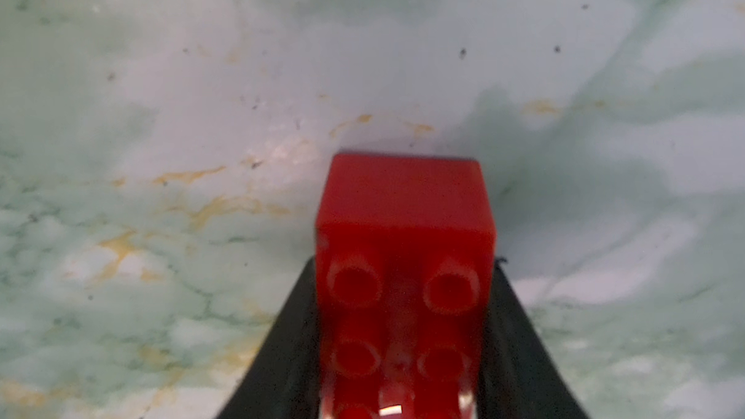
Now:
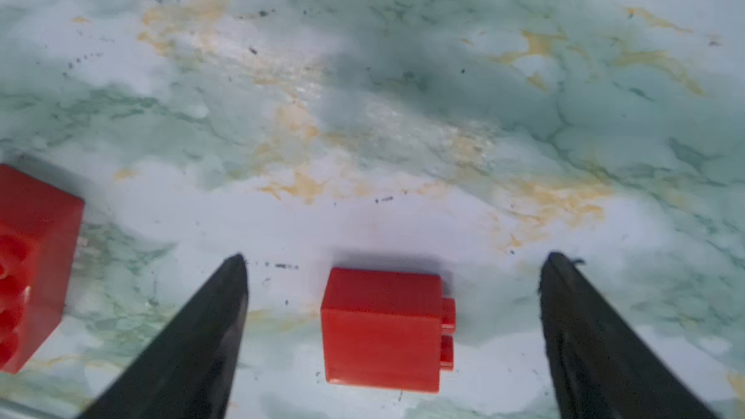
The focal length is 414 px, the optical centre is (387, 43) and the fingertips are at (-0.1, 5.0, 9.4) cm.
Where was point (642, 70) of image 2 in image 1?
[222, 220]
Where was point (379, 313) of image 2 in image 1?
out of view
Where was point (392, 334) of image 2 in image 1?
out of view
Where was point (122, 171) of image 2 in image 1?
out of view
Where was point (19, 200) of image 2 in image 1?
out of view
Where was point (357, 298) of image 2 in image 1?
out of view
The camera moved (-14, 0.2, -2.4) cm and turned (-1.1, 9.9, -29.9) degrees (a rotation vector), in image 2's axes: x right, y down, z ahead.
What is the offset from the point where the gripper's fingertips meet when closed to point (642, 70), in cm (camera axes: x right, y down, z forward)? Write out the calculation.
In image 1: (222, 220)
Lens distortion: small
Corrected for the turn = (222, 220) rotated by (1.1, -9.9, 29.9) degrees = (62, 94)
Parallax in x = 62 - 642 = -580 px
Pixels from centre = 62 - 387 = -325 px
Depth = (focal length * move right - pixels from centre * move ahead) / parallax = (414 * (-14) - (-325) * (-2.4)) / (-580) = (-5796 - 780) / (-580) = -6576 / (-580) = 11.3 cm
Right of the camera = (x - centre x) * depth / focal length = (642 - 387) * 11.3 / 414 = 7.0 cm
Down from the camera = (y - centre y) * depth / focal length = (70 - 43) * 11.3 / 414 = 0.7 cm
Offset = (right, down, depth) - fingertips = (7.0, 0.7, 11.3) - (-0.1, 5.0, 9.4) = (7.1, -4.3, 1.9) cm
Between the fingers? no
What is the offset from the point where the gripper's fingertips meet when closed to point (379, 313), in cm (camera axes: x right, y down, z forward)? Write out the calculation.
In image 1: out of view, so can't triangulate
Estimated depth: about 12.8 cm
Right of the camera: about -0.3 cm
Down from the camera: about 7.9 cm
Offset = (right, down, depth) - fingertips = (-0.3, 7.9, 12.8) - (-0.1, 5.0, 9.4) = (-0.2, 2.9, 3.4) cm
Between the fingers? no
